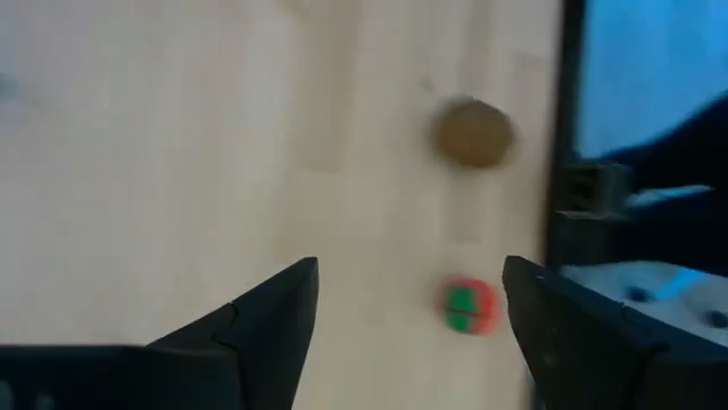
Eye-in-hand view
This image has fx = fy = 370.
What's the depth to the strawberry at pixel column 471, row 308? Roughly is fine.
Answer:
About 289 mm.
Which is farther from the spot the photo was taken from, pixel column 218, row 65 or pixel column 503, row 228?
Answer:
Pixel column 503, row 228.
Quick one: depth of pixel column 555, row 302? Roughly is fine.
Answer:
About 76 mm.
